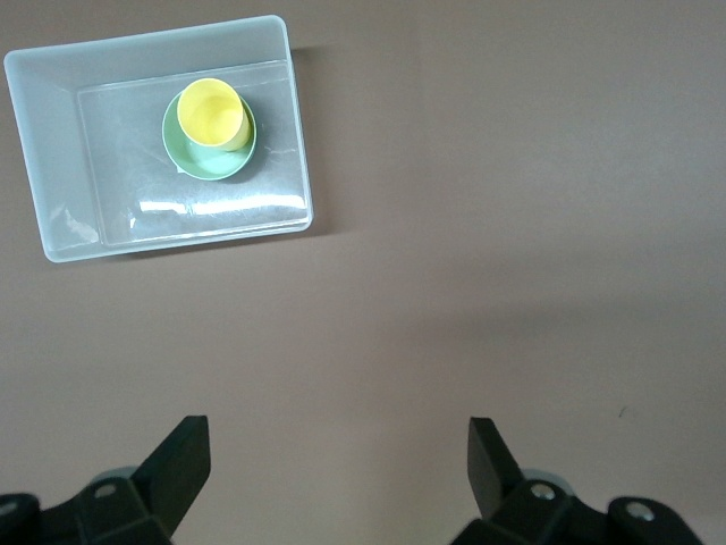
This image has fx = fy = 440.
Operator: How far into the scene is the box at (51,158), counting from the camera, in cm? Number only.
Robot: 54.5
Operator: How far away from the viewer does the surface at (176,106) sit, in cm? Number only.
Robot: 56.0
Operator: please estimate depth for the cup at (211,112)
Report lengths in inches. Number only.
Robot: 21.5
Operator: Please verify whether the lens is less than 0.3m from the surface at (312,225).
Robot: Nope.
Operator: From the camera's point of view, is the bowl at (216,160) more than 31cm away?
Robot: Yep.
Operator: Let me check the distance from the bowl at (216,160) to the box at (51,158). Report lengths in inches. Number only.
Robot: 7.7
